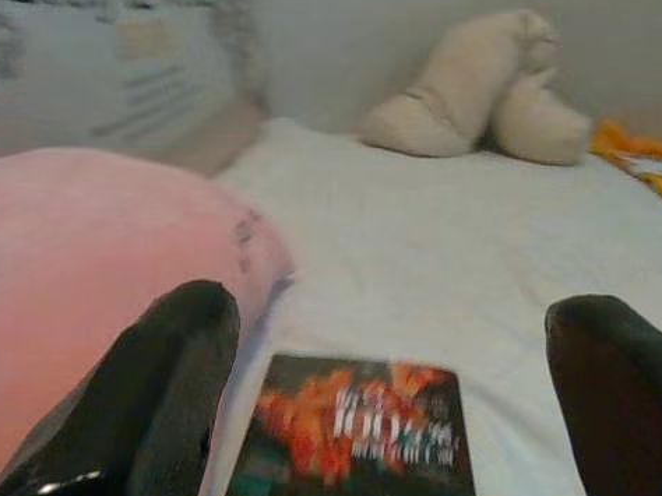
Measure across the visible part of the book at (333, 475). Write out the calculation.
True size ≈ 14.7 cm
Opposite edges: (233, 475), (472, 475)
Size in pixels = 472 - 233 = 239 px
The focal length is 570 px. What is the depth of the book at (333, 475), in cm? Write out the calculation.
Distance = focal length × true size / size in pixels = 570 × 14.7 / 239 = 35.1 cm
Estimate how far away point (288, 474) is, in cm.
34.4
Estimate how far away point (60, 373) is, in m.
0.252
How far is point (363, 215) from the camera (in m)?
0.769
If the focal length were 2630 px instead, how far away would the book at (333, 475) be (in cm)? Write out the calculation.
Distance = focal length × true size / size in pixels = 2630 × 14.7 / 239 = 161.8 cm
